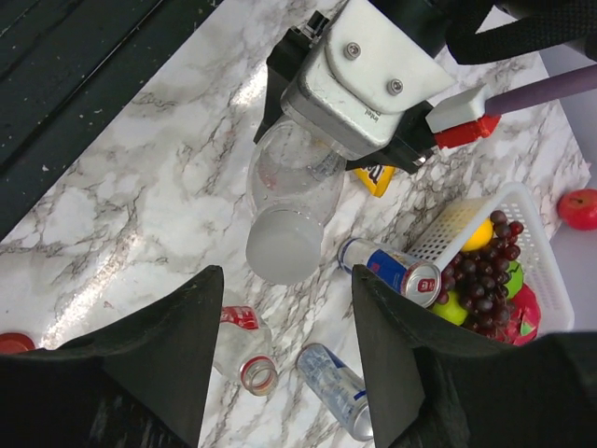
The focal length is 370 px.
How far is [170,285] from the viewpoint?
0.400 m

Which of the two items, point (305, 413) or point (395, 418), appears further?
point (305, 413)

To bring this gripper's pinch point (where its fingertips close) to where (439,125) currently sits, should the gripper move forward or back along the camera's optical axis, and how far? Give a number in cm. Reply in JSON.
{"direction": "back", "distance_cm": 2.1}

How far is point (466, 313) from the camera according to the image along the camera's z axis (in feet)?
1.687

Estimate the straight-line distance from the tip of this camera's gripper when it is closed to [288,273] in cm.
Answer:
1.4

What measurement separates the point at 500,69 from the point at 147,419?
0.672 meters

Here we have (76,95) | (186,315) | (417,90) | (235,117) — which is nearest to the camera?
(186,315)

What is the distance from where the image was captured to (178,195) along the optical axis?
38.7 cm

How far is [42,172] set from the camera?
331mm

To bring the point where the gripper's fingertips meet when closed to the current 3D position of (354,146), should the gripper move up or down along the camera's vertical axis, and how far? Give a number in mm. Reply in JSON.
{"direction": "up", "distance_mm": 50}

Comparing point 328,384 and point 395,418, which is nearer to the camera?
point 395,418

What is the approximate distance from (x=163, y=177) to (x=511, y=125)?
0.560 metres

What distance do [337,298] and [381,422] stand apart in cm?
41.8

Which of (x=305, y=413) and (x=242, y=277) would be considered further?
(x=305, y=413)

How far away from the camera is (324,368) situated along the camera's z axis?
449 millimetres

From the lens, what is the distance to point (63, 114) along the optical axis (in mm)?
331

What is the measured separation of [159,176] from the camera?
14.75 inches

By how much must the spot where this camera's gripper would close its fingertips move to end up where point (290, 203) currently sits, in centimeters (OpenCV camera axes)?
(0.1, -3.0, 2.2)

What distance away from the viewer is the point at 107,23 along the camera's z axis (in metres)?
0.331

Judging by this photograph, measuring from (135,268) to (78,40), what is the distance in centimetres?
21.9

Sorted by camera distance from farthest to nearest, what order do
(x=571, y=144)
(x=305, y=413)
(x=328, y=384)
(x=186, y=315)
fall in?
(x=571, y=144) > (x=305, y=413) > (x=328, y=384) > (x=186, y=315)

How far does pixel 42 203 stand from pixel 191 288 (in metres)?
0.299

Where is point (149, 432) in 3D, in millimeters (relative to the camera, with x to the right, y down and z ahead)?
(-33, 45, 78)

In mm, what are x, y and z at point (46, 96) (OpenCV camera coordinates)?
(-226, -115, 321)

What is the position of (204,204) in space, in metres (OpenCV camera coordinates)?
(-0.105, -0.023, 0.401)

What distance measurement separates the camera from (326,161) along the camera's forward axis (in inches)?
7.68

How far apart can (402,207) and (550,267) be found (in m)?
0.251
